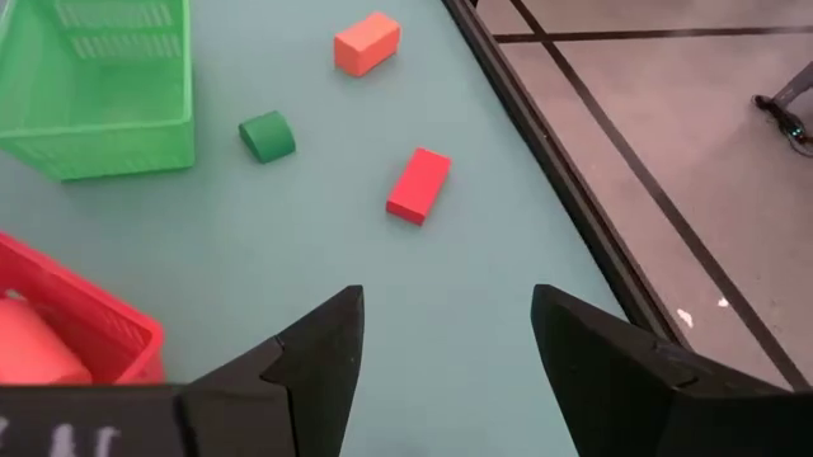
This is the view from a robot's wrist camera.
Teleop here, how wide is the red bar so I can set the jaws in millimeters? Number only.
29
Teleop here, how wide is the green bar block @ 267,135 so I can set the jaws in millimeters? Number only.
33
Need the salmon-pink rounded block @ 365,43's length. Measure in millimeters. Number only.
69
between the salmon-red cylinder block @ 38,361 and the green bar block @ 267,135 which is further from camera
green bar block
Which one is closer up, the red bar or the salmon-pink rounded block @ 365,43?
red bar
